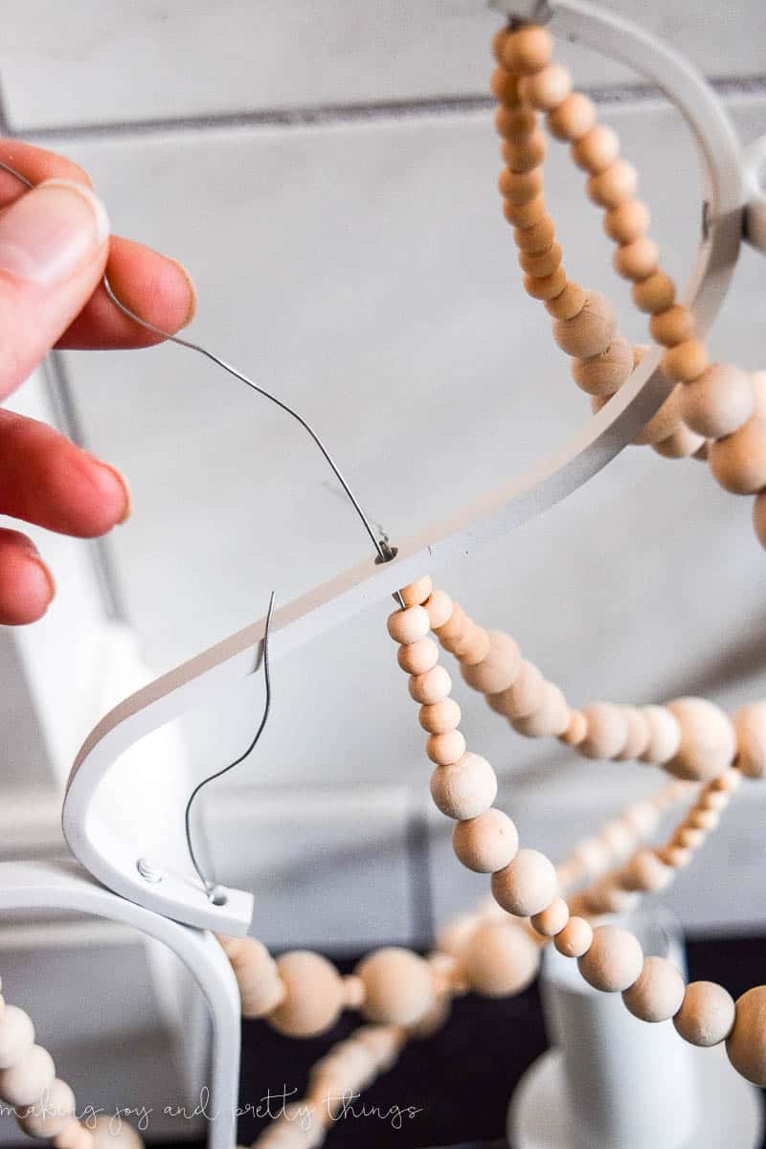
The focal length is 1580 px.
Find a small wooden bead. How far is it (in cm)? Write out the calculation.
Position in the image: (701, 740)
Edge pixels: (700, 699), (703, 780)
Size in the image = √((703 - 700)² + (780 - 699)²) = 81 px
Physical size ≈ 1.9 cm
Depth = focal length · physical size / size in the image = 1580 · 1.9 / 81 = 37.1 cm
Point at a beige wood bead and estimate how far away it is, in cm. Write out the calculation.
Position in the image: (306, 995)
Edge pixels: (303, 1036), (310, 950)
Size in the image = √((310 - 303)² + (1036 - 950)²) = 86 px
Physical size ≈ 2.0 cm
Depth = focal length · physical size / size in the image = 1580 · 2.0 / 86 = 36.7 cm
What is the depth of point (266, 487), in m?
0.405
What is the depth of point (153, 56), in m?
0.336
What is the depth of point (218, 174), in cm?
35.4
